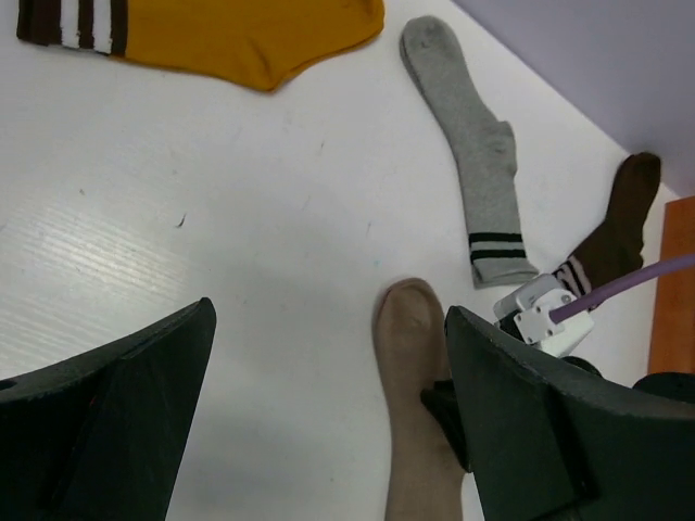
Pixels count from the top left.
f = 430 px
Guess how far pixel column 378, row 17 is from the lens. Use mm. The depth is 424 mm.
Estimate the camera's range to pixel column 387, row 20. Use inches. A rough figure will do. The camera is 18 in from pixel column 387, row 20.
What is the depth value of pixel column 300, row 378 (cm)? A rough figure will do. About 35 cm from the camera.
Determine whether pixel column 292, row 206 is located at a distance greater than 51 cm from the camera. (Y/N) N.
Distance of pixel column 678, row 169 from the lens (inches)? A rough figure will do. About 24 in from the camera.
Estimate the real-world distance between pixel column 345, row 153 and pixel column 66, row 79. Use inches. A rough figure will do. Straight line: 9 in.
